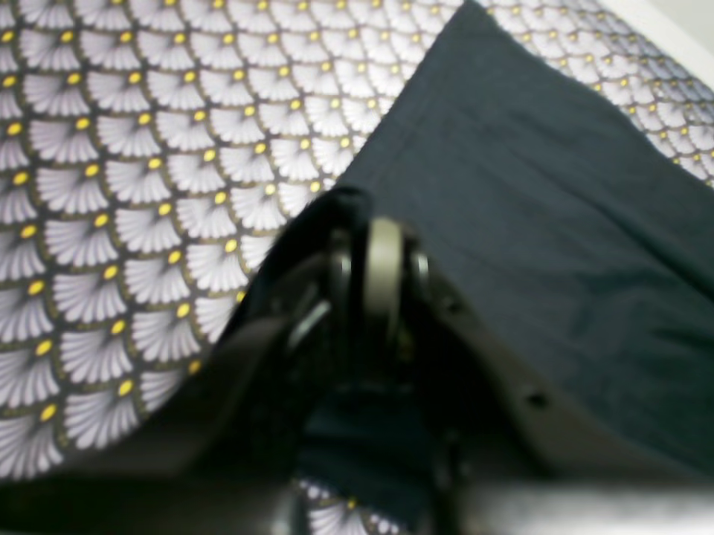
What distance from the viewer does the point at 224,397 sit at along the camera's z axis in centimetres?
6.3

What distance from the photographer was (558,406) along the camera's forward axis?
0.062 m

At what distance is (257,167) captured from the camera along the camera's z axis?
0.235 metres

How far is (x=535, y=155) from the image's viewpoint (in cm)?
30.4

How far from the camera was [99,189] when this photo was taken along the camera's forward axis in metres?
0.206

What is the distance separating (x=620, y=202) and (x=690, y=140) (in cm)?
14.1

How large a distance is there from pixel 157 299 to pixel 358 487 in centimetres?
13.2

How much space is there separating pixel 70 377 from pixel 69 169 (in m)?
0.103

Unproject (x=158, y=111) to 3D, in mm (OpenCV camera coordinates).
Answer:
(-111, -87, 229)

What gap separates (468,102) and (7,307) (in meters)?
0.304

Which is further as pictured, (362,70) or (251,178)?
(362,70)

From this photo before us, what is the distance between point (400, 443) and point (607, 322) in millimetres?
171

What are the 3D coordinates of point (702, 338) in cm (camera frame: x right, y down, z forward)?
(25.3, 5.2, 28.6)

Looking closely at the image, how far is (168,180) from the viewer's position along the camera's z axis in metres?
0.218

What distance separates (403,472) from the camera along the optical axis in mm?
196

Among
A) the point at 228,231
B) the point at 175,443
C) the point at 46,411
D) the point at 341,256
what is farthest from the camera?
the point at 228,231

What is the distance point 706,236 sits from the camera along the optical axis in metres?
0.327

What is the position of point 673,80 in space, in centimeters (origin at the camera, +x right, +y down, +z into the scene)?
(32.1, -19.0, 39.9)

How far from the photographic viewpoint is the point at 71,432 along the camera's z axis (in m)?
0.169

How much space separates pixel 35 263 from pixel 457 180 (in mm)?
239

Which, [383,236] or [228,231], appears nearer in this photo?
[383,236]

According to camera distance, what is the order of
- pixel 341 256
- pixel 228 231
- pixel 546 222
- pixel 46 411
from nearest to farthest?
pixel 341 256 < pixel 46 411 < pixel 228 231 < pixel 546 222

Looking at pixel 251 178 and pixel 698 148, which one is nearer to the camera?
pixel 251 178
